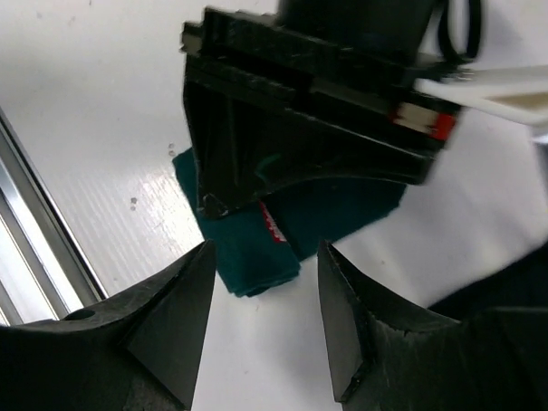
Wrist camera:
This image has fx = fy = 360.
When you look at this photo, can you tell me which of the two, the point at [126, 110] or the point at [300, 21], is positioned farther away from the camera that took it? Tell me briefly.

Looks like the point at [126, 110].

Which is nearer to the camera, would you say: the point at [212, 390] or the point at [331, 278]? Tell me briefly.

The point at [331, 278] is nearer the lens.

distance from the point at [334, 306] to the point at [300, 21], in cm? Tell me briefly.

Somewhere around 9.0 cm.

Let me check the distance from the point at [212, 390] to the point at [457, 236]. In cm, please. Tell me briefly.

Just about 17.7 cm.

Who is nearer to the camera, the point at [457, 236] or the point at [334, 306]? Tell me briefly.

The point at [334, 306] is closest.

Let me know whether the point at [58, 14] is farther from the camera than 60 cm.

No

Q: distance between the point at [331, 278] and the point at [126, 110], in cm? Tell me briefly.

They're about 19.0 cm apart.

